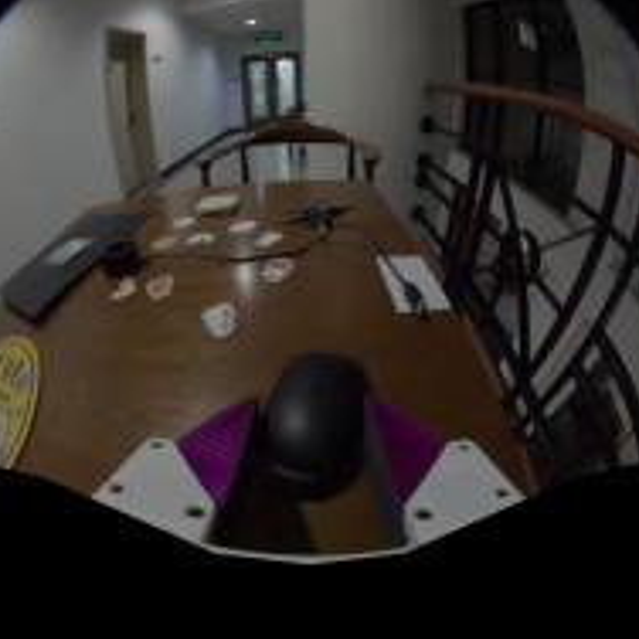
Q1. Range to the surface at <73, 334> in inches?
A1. 9.7 inches from the camera.

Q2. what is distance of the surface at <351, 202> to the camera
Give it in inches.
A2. The depth is 19.4 inches.

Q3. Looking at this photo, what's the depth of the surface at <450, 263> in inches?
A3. Close to 44.4 inches.

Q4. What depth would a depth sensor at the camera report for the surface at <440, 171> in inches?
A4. 45.1 inches, roughly.

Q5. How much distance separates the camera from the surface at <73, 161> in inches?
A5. It's about 57.3 inches away.

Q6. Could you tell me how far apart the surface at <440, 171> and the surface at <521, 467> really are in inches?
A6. It's about 51.8 inches.

